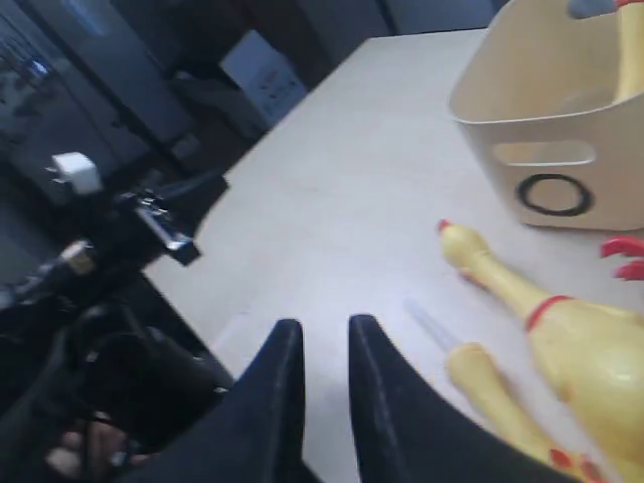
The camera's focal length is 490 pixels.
closer to camera: the spot at [63, 257] or the spot at [425, 254]? Answer in a sentence.

Between the spot at [63, 257] and the spot at [425, 254], the one that comes first in depth is the spot at [63, 257].

distance from camera to the spot at [329, 206]? Answer in a sentence.

The distance between the lens and the spot at [329, 206] is 28.5 inches.

The spot at [188, 414] and the spot at [326, 120]: how much farther off is the second one? Answer in a sentence.

How much farther the spot at [326, 120] is than the spot at [188, 414] from the camera: 17.2 inches.

